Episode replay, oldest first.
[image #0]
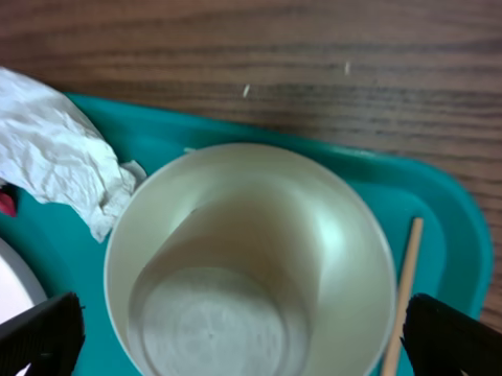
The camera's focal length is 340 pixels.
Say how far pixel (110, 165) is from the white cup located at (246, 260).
approximately 10.6 cm
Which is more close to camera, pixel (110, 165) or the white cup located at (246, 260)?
the white cup located at (246, 260)
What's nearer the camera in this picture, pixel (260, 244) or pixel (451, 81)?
pixel (260, 244)
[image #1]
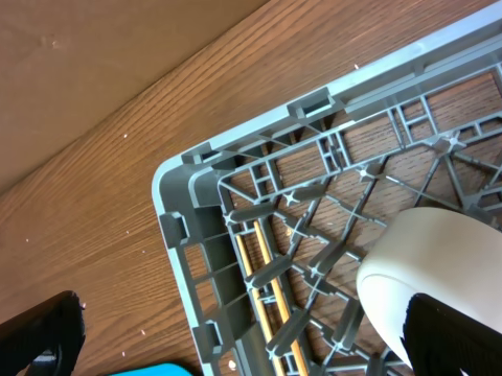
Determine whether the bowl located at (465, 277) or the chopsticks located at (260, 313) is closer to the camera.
the bowl
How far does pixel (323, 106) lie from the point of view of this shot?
approximately 24.2 cm
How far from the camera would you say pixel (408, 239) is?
approximately 20.0 cm
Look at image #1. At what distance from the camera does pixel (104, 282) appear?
approximately 46.3 cm
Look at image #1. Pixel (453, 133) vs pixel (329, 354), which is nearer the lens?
pixel (453, 133)
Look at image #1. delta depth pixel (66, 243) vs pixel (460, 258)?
approximately 31.9 cm
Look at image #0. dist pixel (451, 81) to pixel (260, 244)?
approximately 12.9 cm
